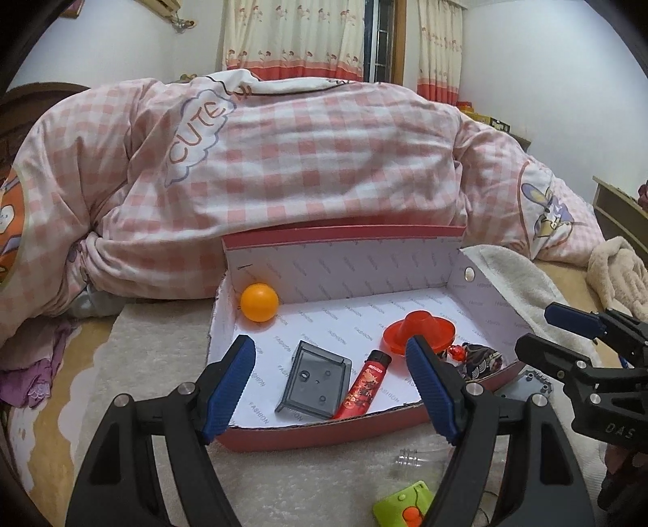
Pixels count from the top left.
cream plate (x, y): Not in the image.
red cardboard box pixel: (324, 436)
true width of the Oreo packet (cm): Not in this picture.
smoky grey tray position in the image: (314, 379)
